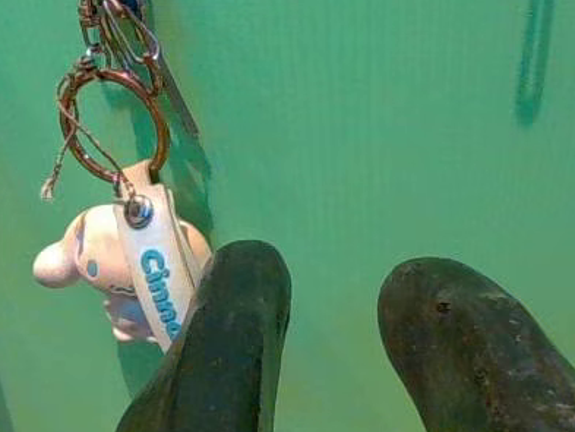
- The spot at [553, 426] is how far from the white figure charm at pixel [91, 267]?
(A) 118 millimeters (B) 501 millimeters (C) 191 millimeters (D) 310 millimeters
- A
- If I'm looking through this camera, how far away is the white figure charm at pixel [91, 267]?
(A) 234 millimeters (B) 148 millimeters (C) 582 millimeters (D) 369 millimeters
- B
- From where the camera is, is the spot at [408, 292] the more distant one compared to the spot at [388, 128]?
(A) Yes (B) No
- B
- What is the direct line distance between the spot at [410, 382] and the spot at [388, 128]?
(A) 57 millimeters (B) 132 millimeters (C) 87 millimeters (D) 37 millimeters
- A
